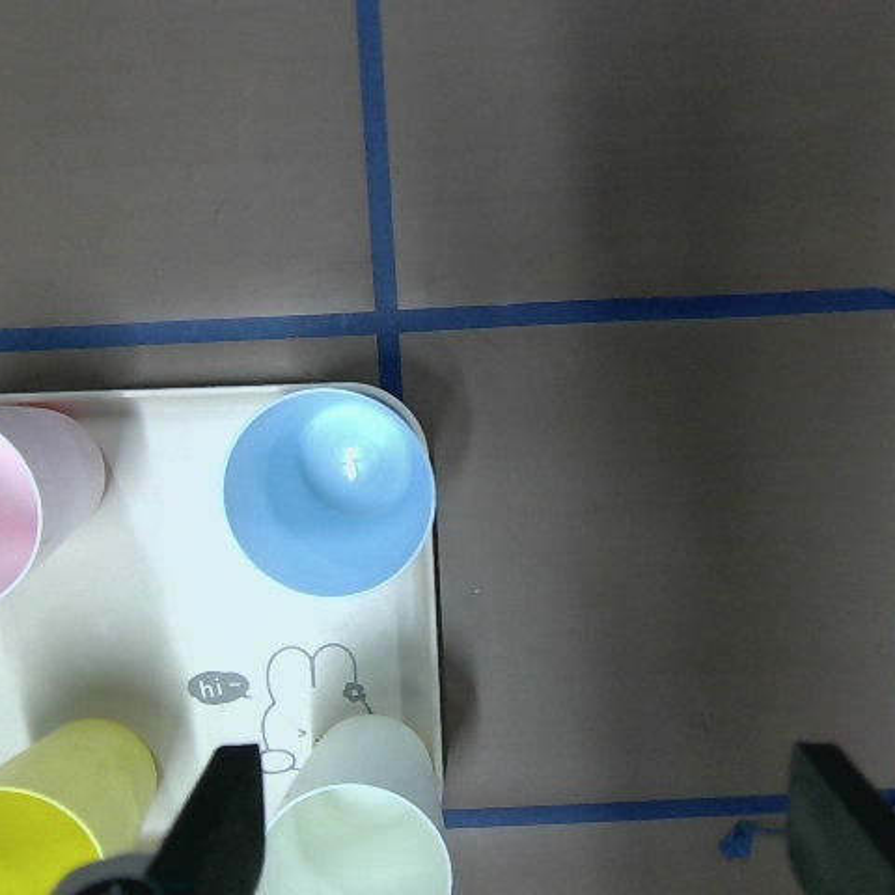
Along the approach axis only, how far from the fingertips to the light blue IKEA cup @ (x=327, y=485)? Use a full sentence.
The forward offset of the light blue IKEA cup @ (x=327, y=485) from the gripper's fingertips along the gripper's axis is 23 cm.
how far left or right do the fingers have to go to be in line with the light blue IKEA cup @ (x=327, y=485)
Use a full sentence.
To line the gripper up with the light blue IKEA cup @ (x=327, y=485), it needs to move 8 cm left.
